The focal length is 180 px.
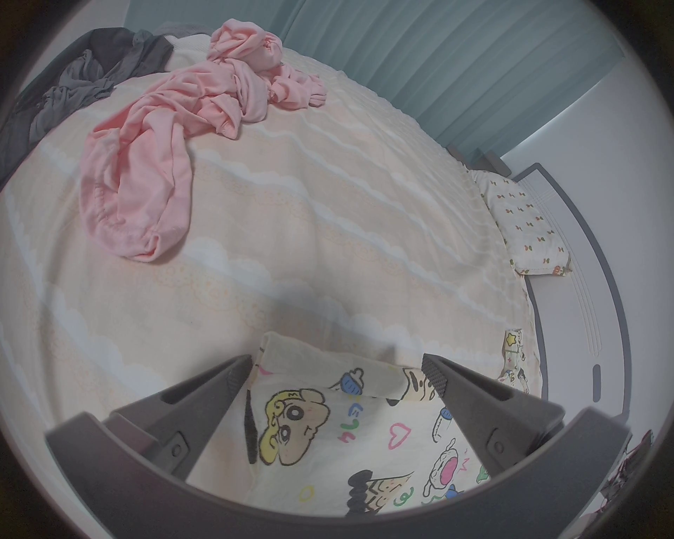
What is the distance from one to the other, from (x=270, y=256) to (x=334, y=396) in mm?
88

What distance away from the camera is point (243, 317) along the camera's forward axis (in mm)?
89

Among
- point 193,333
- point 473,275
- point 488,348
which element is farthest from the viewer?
point 473,275

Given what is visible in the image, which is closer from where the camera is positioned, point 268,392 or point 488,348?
point 268,392

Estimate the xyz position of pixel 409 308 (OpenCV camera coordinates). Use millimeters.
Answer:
(60, 32, 141)

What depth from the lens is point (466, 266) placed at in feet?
0.815

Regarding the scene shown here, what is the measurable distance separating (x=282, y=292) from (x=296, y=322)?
1.9 cm

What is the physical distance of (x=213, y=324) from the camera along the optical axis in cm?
8.1

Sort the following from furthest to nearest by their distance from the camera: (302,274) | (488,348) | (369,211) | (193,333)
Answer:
(488,348)
(369,211)
(302,274)
(193,333)

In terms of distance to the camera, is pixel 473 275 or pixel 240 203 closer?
pixel 240 203

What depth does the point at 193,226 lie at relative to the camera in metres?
0.095

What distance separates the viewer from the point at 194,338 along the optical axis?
74mm

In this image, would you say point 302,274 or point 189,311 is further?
point 302,274

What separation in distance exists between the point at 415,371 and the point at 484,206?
85.1 cm

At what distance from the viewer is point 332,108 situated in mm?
276

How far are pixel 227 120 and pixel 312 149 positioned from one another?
94mm

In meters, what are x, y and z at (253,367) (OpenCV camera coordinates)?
(-0.041, 0.049, 0.079)

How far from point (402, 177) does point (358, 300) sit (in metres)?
0.231

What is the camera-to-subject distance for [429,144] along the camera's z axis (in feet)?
2.012

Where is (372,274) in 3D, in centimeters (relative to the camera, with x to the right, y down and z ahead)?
(2.9, 0.4, 14.0)

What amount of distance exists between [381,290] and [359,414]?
8.6cm

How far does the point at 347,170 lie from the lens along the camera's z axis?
19.4 centimetres

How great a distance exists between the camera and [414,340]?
13.0 cm
